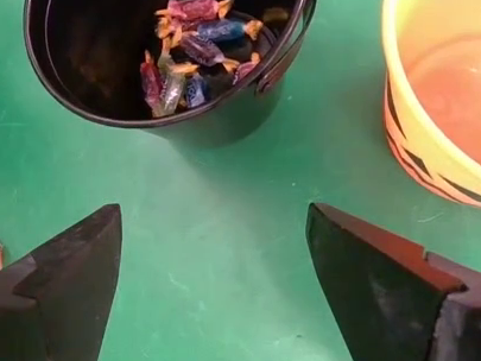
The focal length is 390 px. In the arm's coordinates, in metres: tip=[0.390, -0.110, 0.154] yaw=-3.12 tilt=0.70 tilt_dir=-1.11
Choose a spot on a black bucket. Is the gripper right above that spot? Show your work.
Black bucket: at (169, 27)
Going straight down, the gripper lands at: (281, 240)
Gap right in the image ~ -0.072 m
Gap up in the image ~ 0.158 m
Image right, in the arm's axes = (cos(yaw), sin(yaw)) = (cos(-3.12), sin(-3.12)) = (-1.000, -0.022)
Image up, in the arm's axes = (-sin(yaw), cos(yaw)) = (0.022, -1.000)
Move = gap right * image right + gap up * image up = -0.072 * (-1.000, -0.022) + 0.158 * (0.022, -1.000) = (0.075, -0.156) m
New position = tip + move = (0.390, -0.110) + (0.075, -0.156) = (0.465, -0.266) m
Length of the move = sqrt(0.075**2 + (-0.156)**2) = 0.173 m
Lined up (within 0.02 m)? 0.173 >= 0.02, so no
